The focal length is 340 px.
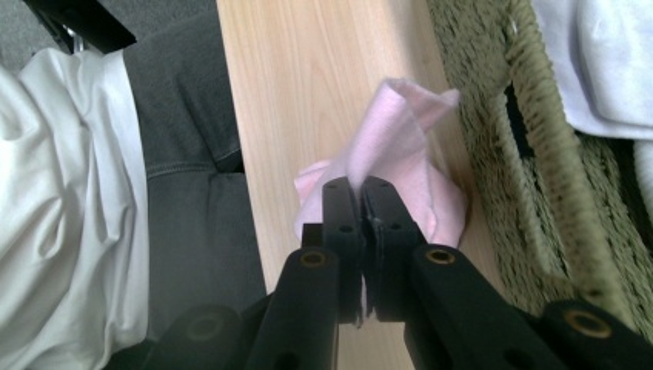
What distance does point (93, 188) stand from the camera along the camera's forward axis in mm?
322

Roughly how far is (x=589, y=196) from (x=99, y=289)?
0.399 meters

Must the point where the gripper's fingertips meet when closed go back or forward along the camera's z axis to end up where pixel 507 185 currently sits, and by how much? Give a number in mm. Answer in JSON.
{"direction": "forward", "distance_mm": 47}

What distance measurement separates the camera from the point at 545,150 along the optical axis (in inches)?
4.28

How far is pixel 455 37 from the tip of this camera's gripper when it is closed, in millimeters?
134

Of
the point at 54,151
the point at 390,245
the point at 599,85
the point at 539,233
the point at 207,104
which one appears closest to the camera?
the point at 390,245

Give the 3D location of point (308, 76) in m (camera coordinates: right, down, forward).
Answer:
(-0.012, -0.083, 0.255)

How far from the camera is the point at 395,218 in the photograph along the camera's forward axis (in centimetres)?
8.5

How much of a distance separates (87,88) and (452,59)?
0.380 metres

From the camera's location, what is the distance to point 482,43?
146mm

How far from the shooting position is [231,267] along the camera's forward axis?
0.347 m

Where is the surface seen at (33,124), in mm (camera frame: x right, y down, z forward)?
(-269, -57, 306)

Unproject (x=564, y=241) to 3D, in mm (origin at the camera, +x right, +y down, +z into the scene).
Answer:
(79, 18, 109)

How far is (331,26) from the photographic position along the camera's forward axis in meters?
0.253

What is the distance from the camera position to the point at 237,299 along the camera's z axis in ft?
1.129

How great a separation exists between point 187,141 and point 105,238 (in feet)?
0.422

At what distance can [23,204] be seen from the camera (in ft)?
0.904

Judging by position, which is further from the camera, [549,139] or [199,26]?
[199,26]

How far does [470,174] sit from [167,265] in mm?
309

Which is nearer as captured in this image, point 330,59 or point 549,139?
point 549,139

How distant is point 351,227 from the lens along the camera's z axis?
0.083 metres

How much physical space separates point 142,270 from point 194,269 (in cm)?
5.8

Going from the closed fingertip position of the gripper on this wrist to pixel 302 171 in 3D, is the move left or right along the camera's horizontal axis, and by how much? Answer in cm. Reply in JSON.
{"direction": "left", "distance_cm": 2.6}

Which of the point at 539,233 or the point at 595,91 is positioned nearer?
the point at 539,233

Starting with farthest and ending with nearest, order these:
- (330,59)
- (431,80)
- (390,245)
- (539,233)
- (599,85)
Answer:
(330,59), (431,80), (599,85), (539,233), (390,245)

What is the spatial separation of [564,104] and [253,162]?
8.13 inches

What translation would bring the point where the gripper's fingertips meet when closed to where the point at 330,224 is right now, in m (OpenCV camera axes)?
(-0.008, 0.002, -0.027)
